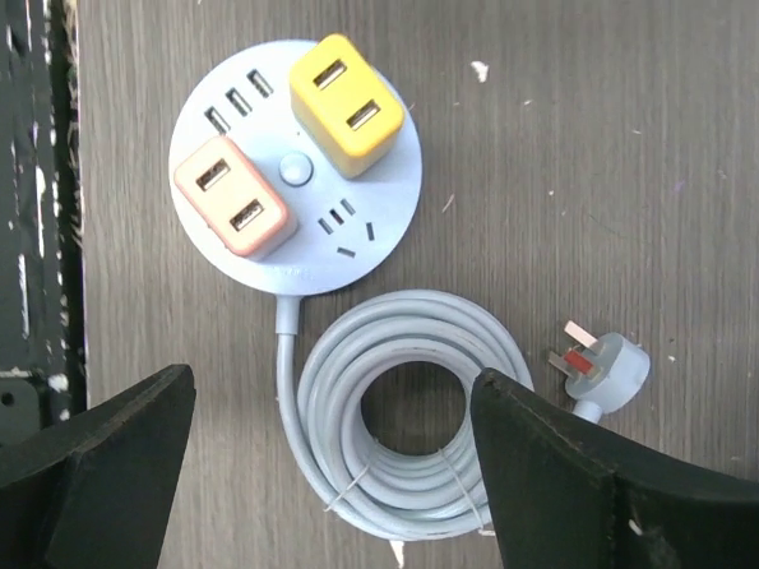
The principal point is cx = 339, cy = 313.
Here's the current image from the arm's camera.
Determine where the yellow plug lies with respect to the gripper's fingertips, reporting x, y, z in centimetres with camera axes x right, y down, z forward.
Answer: 0.6, -8.8, 4.1
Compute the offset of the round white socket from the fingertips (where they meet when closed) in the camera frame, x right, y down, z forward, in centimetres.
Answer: 1.0, -6.0, 8.7
